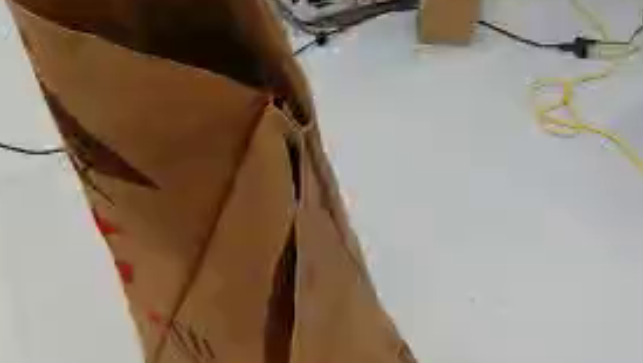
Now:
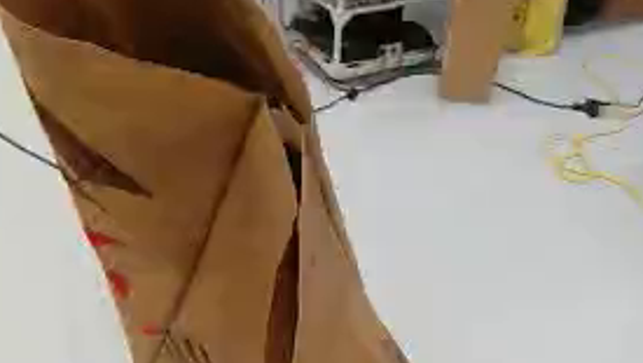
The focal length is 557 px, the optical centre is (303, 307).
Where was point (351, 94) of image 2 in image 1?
[321, 38]
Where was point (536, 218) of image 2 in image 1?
[520, 181]
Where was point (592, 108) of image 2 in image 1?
[581, 48]
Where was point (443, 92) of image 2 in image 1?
[420, 33]
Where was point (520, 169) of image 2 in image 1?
[503, 123]
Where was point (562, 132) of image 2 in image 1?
[548, 76]
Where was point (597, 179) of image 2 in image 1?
[585, 131]
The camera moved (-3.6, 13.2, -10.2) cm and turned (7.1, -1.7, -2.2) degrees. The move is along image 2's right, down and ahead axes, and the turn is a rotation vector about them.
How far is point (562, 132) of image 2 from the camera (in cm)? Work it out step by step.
Match in image 1: (548, 76)
Lens distortion: small
With the camera's turn undone = (548, 76) rotated by (-7.1, 1.7, 2.2) degrees = (565, 160)
Parallax in y = 160 - 132 = 28 px
Pixels from centre = 160 - 307 = -147 px
Depth = (focal length * move down - pixels from centre * move ahead) / parallax = (557 * 13.2 - (-147) * (-10.2)) / 28 = (7352.4 - 1499.4) / 28 = 5853 / 28 = 209.0 cm
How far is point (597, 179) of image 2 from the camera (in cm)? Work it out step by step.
Match in image 1: (585, 131)
Lens distortion: small
With the camera's turn undone = (585, 131) rotated by (-7.1, 1.7, 2.2) degrees = (603, 213)
Parallax in y = 213 - 179 = 34 px
Pixels from centre = 213 - 307 = -94 px
Depth = (focal length * move down - pixels from centre * move ahead) / parallax = (557 * 13.2 - (-94) * (-10.2)) / 34 = (7352.4 - 958.8) / 34 = 6393.6 / 34 = 188.0 cm
